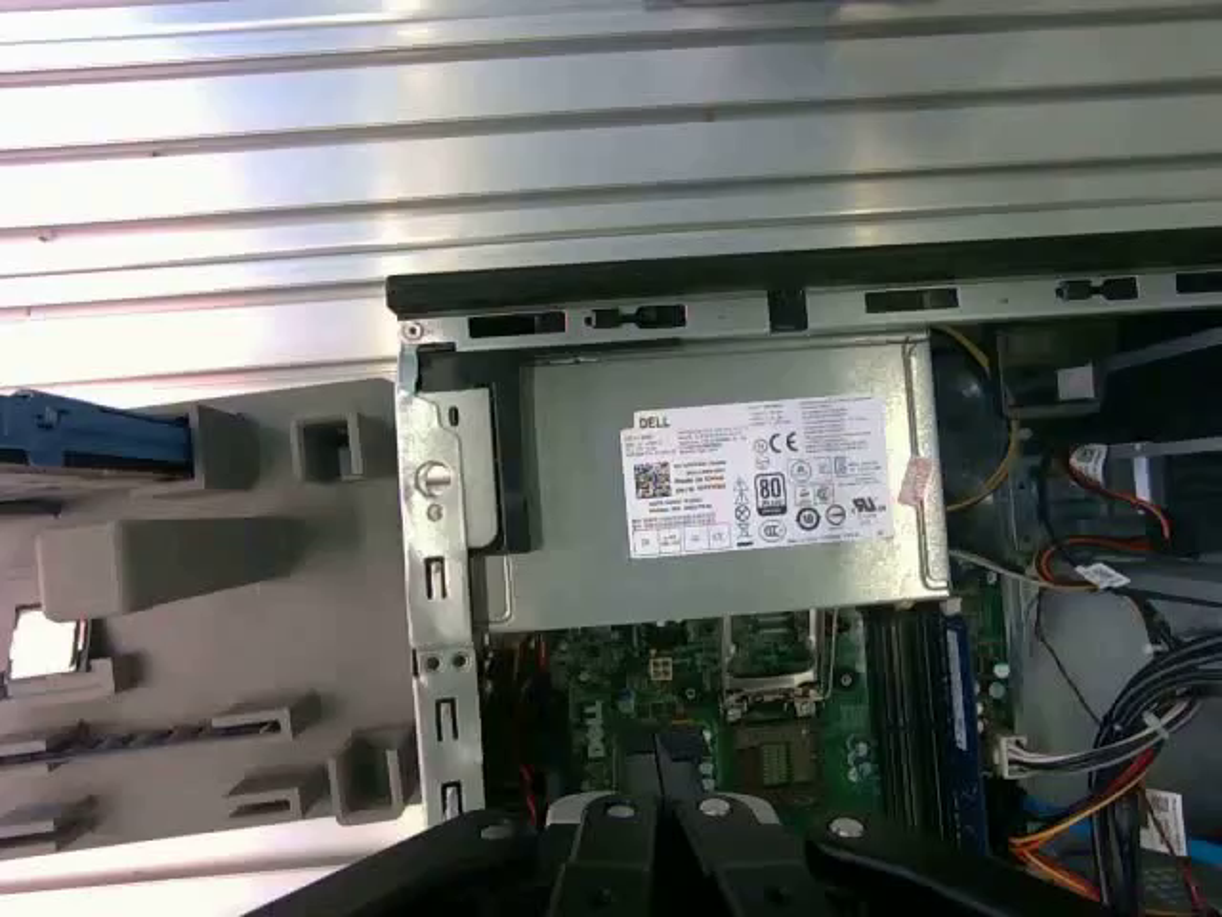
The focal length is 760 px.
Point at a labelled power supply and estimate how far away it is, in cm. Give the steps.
Location: (726, 480)
Edges: (524, 493), (936, 462)
Span in pixels = sqrt((936 - 524)^2 + (493 - 462)^2) = 413 px
Real span ≈ 12.0 cm
Depth = focal length * real span / span in pixels = 760 * 12.0 / 413 = 22.1 cm
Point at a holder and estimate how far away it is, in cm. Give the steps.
Location: (193, 575)
Edges: (164, 520), (175, 600)
Span in pixels = sqrt((175 - 164)^2 + (600 - 520)^2) = 81 px
Real span ≈ 2.7 cm
Depth = focal length * real span / span in pixels = 760 * 2.7 / 81 = 25.3 cm
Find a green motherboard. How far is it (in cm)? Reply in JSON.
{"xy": [650, 698], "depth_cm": 35.6}
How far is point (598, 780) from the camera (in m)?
0.352
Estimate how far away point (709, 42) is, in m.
0.386
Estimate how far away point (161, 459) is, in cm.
31.1
